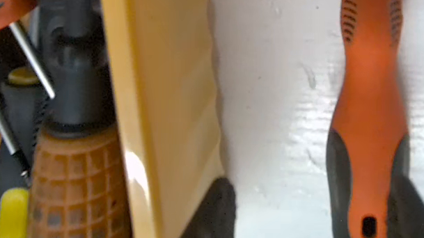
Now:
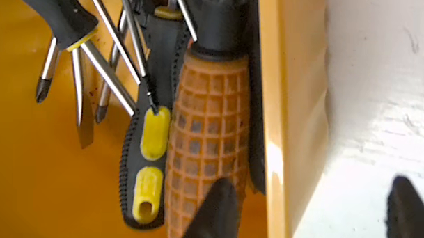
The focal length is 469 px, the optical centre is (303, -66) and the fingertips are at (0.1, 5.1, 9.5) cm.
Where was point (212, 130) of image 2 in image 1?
[75, 220]
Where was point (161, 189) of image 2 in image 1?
out of view
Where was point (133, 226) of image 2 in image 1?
out of view
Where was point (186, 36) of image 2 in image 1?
[45, 106]
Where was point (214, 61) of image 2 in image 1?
[72, 139]
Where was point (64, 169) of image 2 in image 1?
out of view
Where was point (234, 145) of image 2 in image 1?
[106, 230]
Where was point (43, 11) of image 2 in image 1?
out of view
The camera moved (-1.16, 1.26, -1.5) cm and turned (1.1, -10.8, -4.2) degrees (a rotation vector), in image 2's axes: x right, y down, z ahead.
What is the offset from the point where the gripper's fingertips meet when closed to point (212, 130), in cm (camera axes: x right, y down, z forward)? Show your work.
Same point in image 1: (75, 220)
Lens distortion: small
Without the rotation = (75, 220) rotated by (-1.1, 10.8, 4.2) degrees = (156, 198)
Disparity in y = 198 − 130 = 68 px
Pixels from centre = 198 − (-66) = 264 px
Depth = (focal length × move down − pixels from centre × move ahead) / disparity = (469 × 1.26 − 264 × (-1.5)) / 68 = (590.94 − (-396)) / 68 = 986.94 / 68 = 14.5 cm
Right of the camera ≈ -2.8 cm
Down from the camera ≈ 5.7 cm
Offset = (right, down, depth) − fingertips = (-2.8, 5.7, 14.5) − (0.1, 5.1, 9.5) = (-2.9, 0.6, 5.0) cm
Between the fingers? no
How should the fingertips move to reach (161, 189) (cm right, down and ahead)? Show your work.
Same point in image 1: out of view, so can't triangulate
Depth by eye ≈ 18.3 cm
Right of the camera ≈ -5.6 cm
Down from the camera ≈ 9.3 cm
Offset = (right, down, depth) − fingertips = (-5.6, 9.3, 18.3) − (0.1, 5.1, 9.5) = (-5.7, 4.2, 8.8) cm
Between the fingers? no
